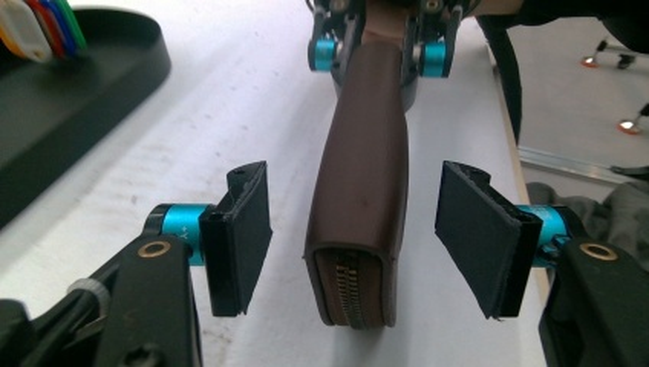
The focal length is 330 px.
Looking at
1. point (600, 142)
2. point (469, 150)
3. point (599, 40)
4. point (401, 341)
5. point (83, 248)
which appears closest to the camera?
point (401, 341)

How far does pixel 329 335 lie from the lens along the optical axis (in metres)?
0.151

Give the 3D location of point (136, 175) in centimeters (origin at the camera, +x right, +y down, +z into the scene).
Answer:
(-12.2, -0.6, 21.4)

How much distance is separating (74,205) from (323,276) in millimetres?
176

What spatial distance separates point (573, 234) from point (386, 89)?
8.1cm

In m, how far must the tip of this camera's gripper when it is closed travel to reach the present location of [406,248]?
0.084

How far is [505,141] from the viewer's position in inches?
9.79

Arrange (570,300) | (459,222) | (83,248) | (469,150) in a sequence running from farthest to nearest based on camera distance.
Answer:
(469,150) → (83,248) → (459,222) → (570,300)

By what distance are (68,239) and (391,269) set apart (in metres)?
0.181

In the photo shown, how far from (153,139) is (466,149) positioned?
0.225 meters

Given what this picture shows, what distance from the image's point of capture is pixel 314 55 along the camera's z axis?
16.6 centimetres

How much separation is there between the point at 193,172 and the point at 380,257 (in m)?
0.162

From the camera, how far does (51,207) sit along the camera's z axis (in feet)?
0.641

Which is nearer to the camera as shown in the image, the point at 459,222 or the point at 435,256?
the point at 459,222

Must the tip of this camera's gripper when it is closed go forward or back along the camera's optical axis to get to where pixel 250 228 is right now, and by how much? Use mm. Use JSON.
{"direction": "back", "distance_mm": 27}

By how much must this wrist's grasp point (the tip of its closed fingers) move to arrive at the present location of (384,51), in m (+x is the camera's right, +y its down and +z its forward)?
(0.017, -0.067, 0.034)

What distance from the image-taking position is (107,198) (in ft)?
0.660

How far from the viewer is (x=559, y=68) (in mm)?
1669

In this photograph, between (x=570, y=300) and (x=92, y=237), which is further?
(x=92, y=237)

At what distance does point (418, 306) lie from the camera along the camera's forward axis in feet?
0.532

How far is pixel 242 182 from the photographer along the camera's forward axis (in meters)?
0.091

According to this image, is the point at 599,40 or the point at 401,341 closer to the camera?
the point at 401,341

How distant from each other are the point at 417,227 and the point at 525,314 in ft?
0.220

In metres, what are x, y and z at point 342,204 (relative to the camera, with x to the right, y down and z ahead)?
(0.005, 0.006, 0.101)

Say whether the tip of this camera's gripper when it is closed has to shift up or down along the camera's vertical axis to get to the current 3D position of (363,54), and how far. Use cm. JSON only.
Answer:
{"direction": "up", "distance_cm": 6.5}

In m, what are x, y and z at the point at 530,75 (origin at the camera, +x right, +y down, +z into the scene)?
(1.002, -0.528, 1.609)

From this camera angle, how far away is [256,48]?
33.2 cm
